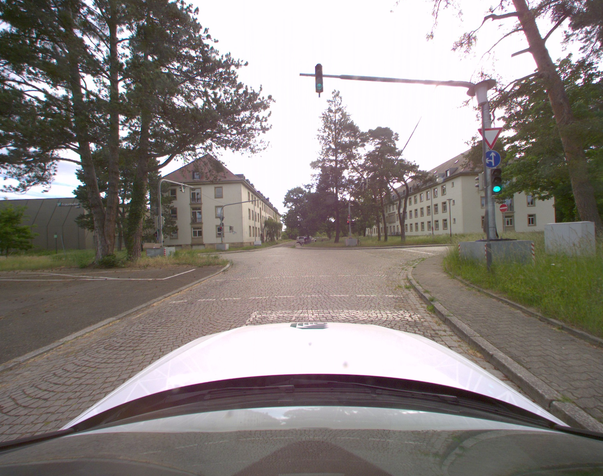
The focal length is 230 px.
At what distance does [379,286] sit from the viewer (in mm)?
6752

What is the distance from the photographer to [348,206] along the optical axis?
32.1 metres

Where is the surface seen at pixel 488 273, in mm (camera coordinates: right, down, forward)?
(4749, 889, 5686)

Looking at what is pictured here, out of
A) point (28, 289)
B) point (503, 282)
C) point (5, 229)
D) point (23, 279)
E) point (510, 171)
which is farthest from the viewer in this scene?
point (5, 229)

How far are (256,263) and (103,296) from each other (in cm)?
778

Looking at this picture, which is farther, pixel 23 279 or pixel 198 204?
pixel 198 204

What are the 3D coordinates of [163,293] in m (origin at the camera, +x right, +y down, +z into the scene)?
(-4.23, 1.68, 7.02)

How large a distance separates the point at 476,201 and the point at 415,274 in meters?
43.0

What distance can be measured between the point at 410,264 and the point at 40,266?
2064 cm

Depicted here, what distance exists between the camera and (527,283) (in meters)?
4.65

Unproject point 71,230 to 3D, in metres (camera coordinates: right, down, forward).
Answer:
(-41.54, -1.23, 41.61)

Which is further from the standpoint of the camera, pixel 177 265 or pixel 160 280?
pixel 177 265

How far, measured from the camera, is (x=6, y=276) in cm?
1063

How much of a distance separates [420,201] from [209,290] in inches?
2325

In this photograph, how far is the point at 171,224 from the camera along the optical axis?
38.3 meters

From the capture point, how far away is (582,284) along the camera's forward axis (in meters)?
3.64

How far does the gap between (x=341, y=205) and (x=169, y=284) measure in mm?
27795

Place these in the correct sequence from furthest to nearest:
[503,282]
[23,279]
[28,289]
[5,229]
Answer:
[5,229], [23,279], [28,289], [503,282]

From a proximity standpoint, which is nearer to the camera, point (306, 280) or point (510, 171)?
point (306, 280)

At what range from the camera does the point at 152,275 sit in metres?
10.2

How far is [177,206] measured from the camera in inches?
1622

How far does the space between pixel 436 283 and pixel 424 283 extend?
0.31 metres

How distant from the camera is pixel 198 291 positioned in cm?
718
